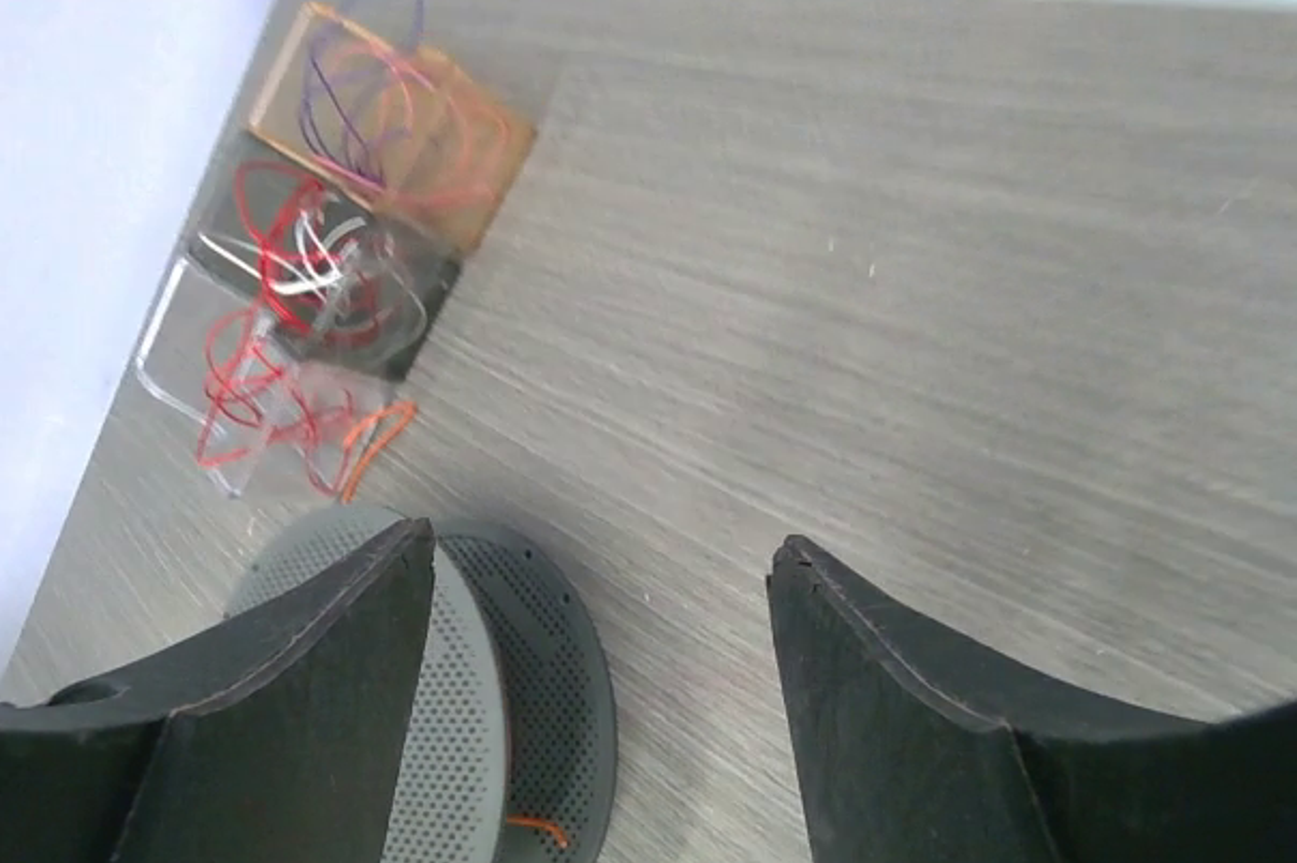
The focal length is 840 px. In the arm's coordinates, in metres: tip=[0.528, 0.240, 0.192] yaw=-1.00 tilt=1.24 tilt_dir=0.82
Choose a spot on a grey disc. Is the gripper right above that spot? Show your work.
Grey disc: pixel (454, 765)
Where the gripper would land: (891, 621)
Error right in the image ≈ -0.141 m
Error up in the image ≈ -0.050 m
Image right, in the arm's axes = (cos(yaw), sin(yaw)) = (cos(-1.00), sin(-1.00)) = (0.540, -0.841)
Image up, in the arm's axes = (-sin(yaw), cos(yaw)) = (0.841, 0.540)
Move = error right × image right + error up × image up = -0.141 × (0.540, -0.841) + (-0.050) × (0.841, 0.540) = (-0.118, 0.092) m
Target = tip + move = (0.528, 0.240) + (-0.118, 0.092) = (0.410, 0.332) m
Length of the move = √((-0.118)² + 0.092²) = 0.150 m
Lined up (within 0.02 m)? 0.150 ≥ 0.02, so no
